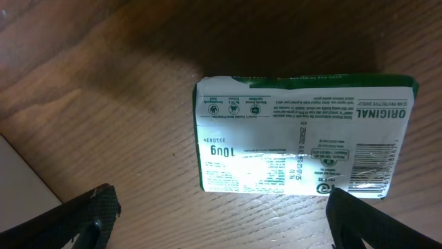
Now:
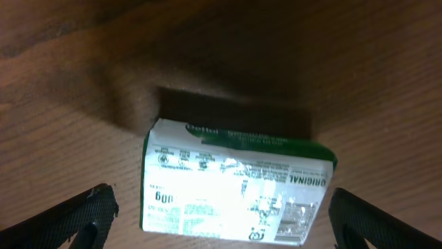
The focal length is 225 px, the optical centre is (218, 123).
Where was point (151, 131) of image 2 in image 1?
[198, 83]
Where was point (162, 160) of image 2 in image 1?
[212, 110]
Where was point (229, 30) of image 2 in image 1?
out of view
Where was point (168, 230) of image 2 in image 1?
[228, 188]
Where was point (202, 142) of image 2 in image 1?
[250, 86]
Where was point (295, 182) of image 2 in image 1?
[364, 117]
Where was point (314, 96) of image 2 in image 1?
[375, 21]
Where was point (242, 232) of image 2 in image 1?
[308, 184]
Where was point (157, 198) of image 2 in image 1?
[213, 153]
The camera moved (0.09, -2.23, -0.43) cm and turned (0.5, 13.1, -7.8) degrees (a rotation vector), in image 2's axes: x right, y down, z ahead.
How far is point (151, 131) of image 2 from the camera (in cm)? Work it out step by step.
In image 1: (198, 83)
Lens distortion: small
Without the rotation = (198, 83) rotated by (-0.5, -13.1, 7.8) degrees = (150, 77)
Shift in y = 77 - 131 = -54 px
Pixels from centre = 77 - 123 = -46 px
Depth = (focal length * move down - pixels from centre * move ahead) / shift = (225 * (-2.23) - (-46) * (-0.43)) / (-54) = (-501.75 - 19.78) / (-54) = -521.53 / (-54) = 9.7 cm
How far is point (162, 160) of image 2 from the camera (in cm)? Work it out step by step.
In image 1: (212, 110)
Lens distortion: small
Without the rotation = (212, 110) rotated by (-0.5, -13.1, 7.8) degrees = (161, 107)
Shift in y = 107 - 160 = -53 px
Pixels from centre = 107 - 123 = -16 px
Depth = (focal length * move down - pixels from centre * move ahead) / shift = (225 * (-2.23) - (-16) * (-0.43)) / (-53) = (-501.75 - 6.88) / (-53) = -508.63 / (-53) = 9.6 cm
